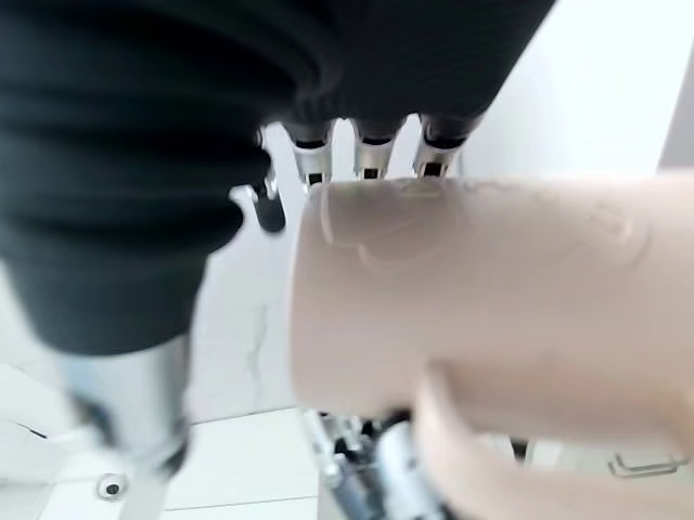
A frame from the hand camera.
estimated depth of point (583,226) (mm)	81
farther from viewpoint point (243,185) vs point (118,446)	point (118,446)
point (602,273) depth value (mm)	76
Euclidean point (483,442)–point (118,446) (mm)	120
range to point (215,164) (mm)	60
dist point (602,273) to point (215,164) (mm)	84
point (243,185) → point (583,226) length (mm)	79
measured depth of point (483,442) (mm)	70
